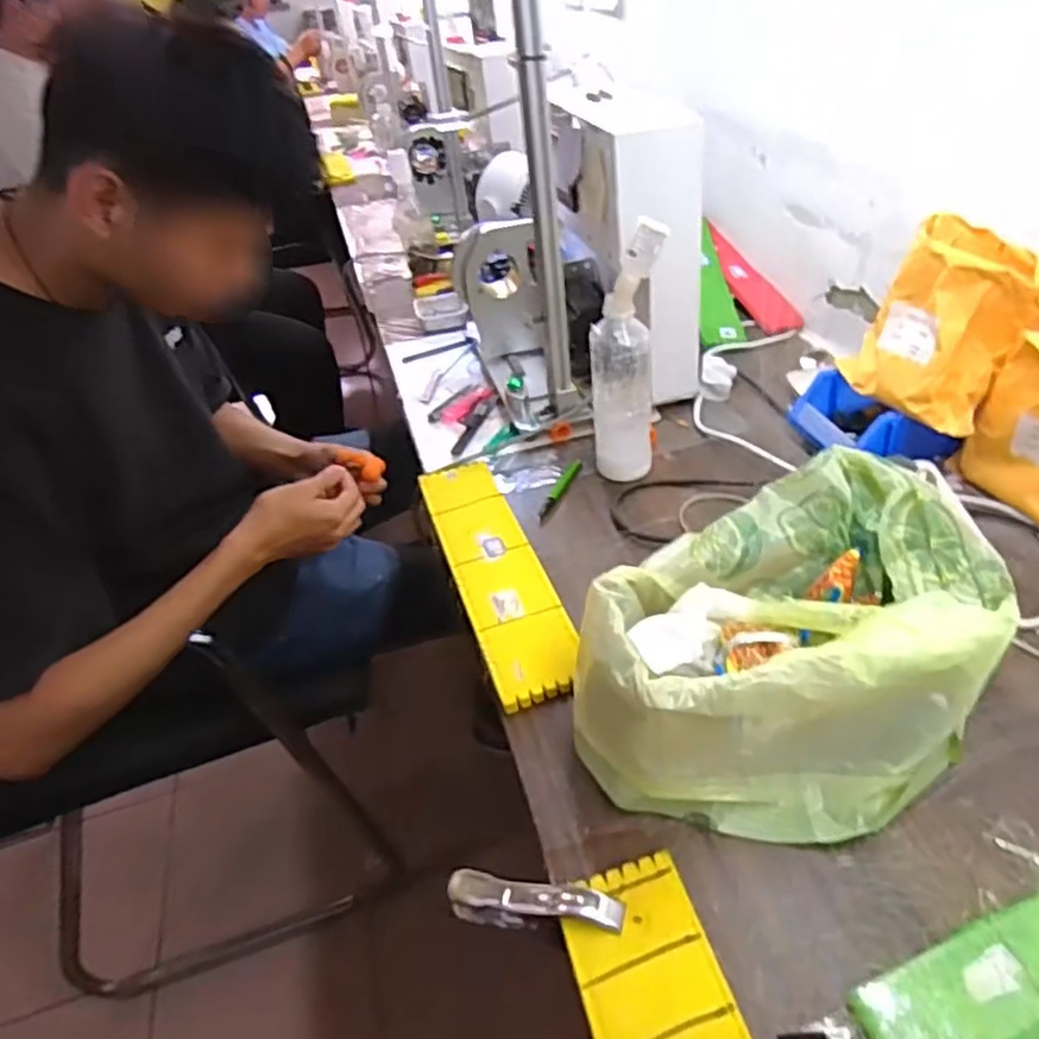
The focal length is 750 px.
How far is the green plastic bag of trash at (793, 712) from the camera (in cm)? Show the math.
Edge pixels: (579, 628), (1017, 628)
Actual size ≈ 32.6 cm
Size in the image = 1017 - 579 = 438 px
Depth = focal length * actual size / size in the image = 750 * 32.6 / 438 = 55.8 cm
